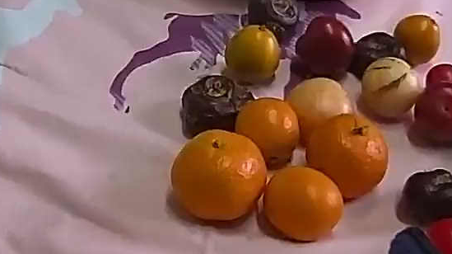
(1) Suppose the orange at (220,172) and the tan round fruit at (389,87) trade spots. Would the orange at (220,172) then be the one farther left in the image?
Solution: No.
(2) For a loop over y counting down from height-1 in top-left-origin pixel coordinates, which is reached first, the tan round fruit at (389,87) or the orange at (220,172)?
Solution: The orange.
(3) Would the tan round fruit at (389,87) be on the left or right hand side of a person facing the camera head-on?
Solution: Left.
